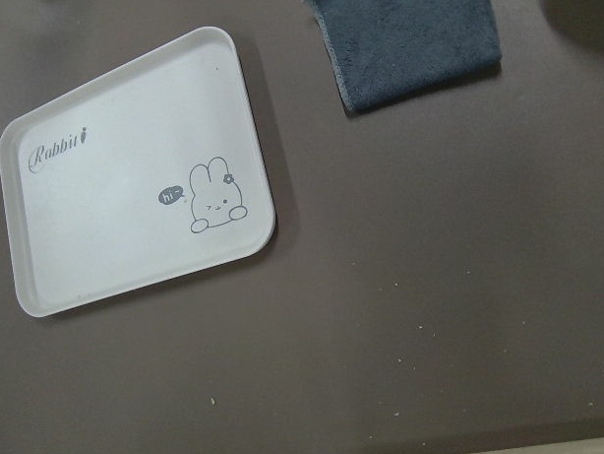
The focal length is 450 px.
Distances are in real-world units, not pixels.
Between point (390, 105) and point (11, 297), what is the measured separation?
452 mm

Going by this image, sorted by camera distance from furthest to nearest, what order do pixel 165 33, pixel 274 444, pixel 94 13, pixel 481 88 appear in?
1. pixel 94 13
2. pixel 165 33
3. pixel 274 444
4. pixel 481 88

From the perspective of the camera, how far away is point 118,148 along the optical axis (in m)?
0.46

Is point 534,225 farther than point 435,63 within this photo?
No

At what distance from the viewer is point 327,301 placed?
0.38m

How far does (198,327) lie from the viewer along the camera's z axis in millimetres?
416

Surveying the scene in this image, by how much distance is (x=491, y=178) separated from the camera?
1.113 feet

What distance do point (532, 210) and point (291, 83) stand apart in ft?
0.73

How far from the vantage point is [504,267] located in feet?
1.09

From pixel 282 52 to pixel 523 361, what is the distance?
1.043 feet

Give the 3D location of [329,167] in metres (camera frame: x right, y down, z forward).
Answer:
(0.023, -0.050, 0.384)

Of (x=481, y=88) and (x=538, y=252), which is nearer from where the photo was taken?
(x=538, y=252)

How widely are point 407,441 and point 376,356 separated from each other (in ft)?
0.22

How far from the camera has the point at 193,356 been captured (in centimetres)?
41.6

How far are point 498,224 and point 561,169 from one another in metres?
0.06

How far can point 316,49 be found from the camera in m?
0.40

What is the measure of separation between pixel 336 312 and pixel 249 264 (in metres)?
0.09

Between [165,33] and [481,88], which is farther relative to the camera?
[165,33]

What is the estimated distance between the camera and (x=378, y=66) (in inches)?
14.41

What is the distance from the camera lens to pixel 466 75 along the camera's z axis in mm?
351

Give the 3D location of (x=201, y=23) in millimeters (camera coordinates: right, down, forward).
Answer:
(-98, -198, 442)

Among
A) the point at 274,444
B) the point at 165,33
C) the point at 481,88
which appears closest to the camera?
the point at 481,88

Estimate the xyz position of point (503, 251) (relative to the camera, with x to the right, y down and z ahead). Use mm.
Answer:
(147, 18, 333)
